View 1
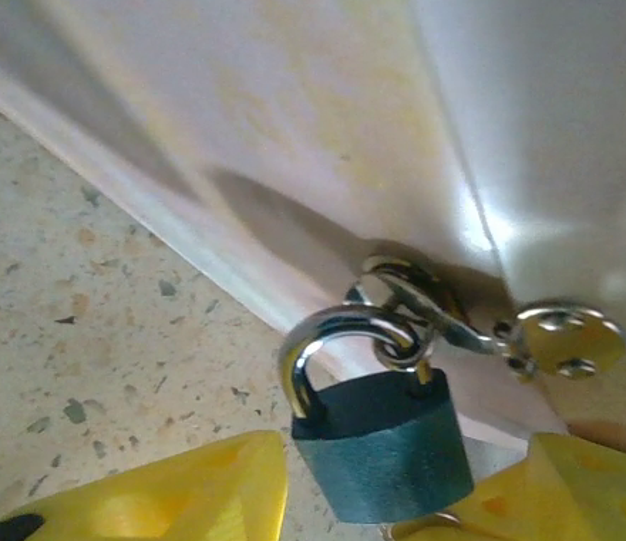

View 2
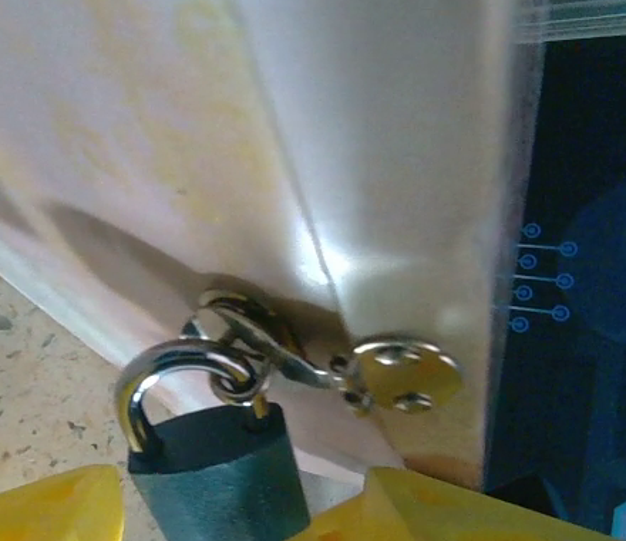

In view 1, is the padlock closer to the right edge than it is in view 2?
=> yes
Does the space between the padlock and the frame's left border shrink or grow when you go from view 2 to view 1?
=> grow
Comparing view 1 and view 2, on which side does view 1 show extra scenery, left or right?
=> left
